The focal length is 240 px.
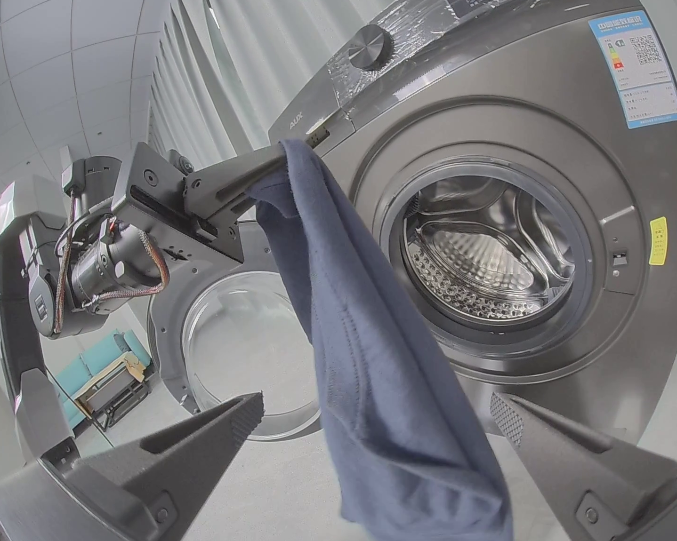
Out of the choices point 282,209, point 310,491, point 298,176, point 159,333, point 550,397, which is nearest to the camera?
point 298,176

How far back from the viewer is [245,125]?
4.111 feet

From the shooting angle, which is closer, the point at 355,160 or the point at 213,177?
the point at 213,177

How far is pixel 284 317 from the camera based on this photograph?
41.2cm

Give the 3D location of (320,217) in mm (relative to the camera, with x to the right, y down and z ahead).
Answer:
(-9, -27, 123)

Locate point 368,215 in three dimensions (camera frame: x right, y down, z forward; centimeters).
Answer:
(4.9, -9.3, 40.4)

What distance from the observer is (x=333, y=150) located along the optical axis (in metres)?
0.366

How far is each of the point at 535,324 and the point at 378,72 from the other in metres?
0.442

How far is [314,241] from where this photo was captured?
0.121 meters

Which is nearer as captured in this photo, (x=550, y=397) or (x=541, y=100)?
(x=541, y=100)

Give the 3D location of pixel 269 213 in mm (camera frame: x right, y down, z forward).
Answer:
(-46, -38, 161)

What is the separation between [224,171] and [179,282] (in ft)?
1.057

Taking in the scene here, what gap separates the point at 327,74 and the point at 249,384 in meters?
0.538

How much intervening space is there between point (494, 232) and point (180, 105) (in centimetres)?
227.1

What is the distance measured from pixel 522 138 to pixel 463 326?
34.2cm

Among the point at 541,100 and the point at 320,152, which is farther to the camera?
the point at 320,152

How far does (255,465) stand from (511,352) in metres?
0.904

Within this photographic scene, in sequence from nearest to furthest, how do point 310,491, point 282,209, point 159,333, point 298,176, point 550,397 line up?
1. point 298,176
2. point 282,209
3. point 550,397
4. point 159,333
5. point 310,491

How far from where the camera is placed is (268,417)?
45.4 centimetres

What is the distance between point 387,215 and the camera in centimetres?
36.8

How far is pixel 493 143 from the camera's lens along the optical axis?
0.222 metres

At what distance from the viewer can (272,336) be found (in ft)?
1.369

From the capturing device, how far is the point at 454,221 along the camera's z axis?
588mm
